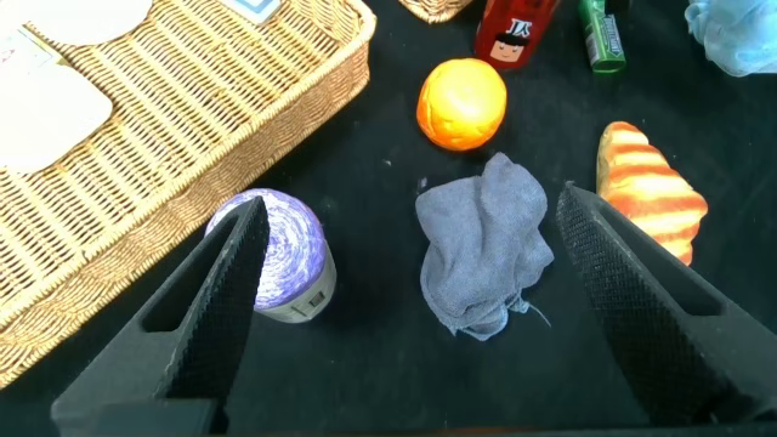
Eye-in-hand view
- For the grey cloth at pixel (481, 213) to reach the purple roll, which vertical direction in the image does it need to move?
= down
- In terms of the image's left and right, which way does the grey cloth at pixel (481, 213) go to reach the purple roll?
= left
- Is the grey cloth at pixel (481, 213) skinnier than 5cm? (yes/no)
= No.
